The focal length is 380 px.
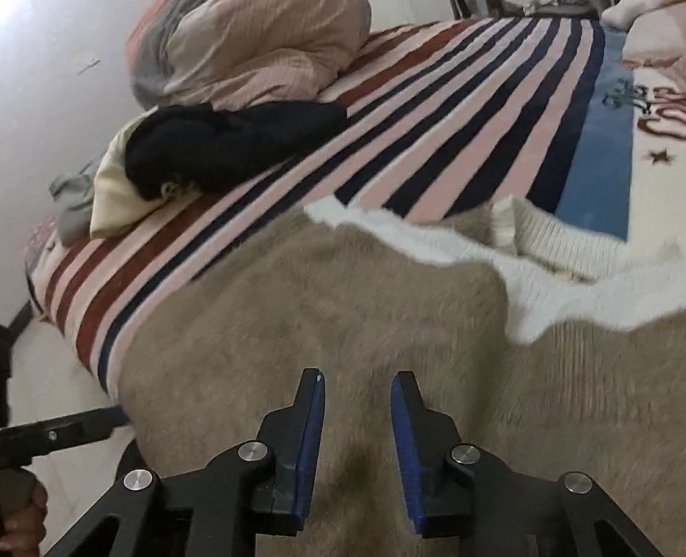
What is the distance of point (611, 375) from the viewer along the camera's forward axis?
11.9 centimetres

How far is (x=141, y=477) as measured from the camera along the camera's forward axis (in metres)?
0.064

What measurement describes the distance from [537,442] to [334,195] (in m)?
0.322

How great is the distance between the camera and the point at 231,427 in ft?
0.510

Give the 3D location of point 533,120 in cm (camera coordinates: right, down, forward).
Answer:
(23.6, -19.8, 39.5)

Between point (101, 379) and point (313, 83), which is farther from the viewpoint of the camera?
point (313, 83)

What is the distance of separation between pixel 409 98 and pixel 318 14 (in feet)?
1.095

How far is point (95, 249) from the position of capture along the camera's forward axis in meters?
0.531

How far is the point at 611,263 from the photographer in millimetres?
207

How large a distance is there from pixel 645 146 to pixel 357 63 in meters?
0.749

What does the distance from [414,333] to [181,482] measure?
0.118 meters

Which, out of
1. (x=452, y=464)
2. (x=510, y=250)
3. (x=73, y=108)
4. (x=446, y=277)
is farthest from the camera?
(x=73, y=108)

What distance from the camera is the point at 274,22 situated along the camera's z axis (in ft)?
2.084

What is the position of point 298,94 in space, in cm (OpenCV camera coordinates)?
(-8.4, -34.5, 64.3)

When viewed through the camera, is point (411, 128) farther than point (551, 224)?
Yes

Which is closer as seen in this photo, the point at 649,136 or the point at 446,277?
the point at 446,277

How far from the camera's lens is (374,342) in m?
0.167

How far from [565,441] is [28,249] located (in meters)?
1.219

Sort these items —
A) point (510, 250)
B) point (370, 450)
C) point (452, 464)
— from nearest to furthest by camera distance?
point (452, 464) < point (370, 450) < point (510, 250)

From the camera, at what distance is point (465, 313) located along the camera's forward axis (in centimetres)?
16.1

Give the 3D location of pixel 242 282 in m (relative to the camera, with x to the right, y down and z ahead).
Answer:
(-0.065, 0.003, 0.238)

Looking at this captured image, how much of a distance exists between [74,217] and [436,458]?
77.4cm

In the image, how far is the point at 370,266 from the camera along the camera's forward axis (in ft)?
0.688
